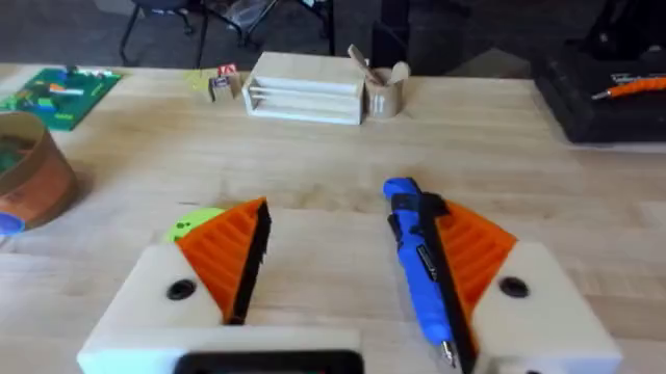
Say the depth of the surface at (336,44). [feet]
Answer: 8.3 feet
how far is it the surface at (131,38) to the surface at (307,25)
[feet]
Answer: 3.8 feet
Based on this photo, what's the distance between the surface at (374,211) and the surface at (566,124) (feet)?
Answer: 1.1 feet
Which is nearer to the camera, would you say: the surface at (131,38) or the surface at (374,211)?
Answer: The surface at (374,211)
